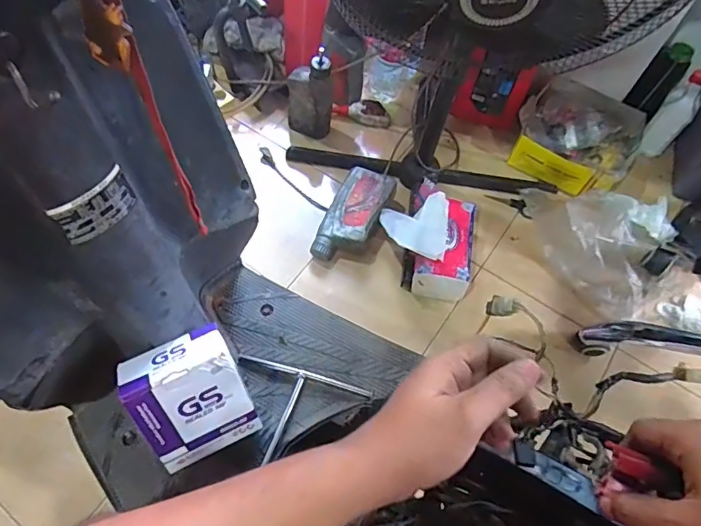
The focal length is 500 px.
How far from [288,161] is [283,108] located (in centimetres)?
16.0

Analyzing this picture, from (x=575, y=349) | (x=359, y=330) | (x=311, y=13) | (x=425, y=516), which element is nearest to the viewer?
(x=425, y=516)

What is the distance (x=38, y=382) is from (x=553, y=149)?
113.4cm

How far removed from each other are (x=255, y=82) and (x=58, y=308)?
0.868m

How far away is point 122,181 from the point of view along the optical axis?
45.4 cm

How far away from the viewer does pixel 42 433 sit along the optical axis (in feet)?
2.695

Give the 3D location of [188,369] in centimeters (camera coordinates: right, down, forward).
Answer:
(-17.9, 11.8, 54.3)

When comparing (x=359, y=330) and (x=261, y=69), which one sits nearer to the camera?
(x=359, y=330)

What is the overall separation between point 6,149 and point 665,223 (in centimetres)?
127.4

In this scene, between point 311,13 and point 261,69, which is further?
point 261,69

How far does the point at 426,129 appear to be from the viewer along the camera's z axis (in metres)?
1.068

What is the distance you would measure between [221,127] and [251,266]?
452 millimetres

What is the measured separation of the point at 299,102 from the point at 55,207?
82.0 centimetres

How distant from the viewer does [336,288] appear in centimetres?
106.0

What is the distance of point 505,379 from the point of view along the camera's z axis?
0.329 m

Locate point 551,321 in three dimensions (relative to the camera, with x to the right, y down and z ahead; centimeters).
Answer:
(40.5, 11.9, 105.6)

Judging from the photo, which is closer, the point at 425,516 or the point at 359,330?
the point at 425,516

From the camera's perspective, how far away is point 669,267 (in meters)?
1.113

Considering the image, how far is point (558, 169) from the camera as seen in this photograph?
3.927ft

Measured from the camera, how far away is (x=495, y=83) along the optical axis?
3.983 ft

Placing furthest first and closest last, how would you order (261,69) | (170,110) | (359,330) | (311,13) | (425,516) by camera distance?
(261,69)
(311,13)
(359,330)
(170,110)
(425,516)

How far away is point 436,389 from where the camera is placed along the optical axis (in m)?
0.332

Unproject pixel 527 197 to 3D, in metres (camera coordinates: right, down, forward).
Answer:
(0.403, -0.151, 1.187)
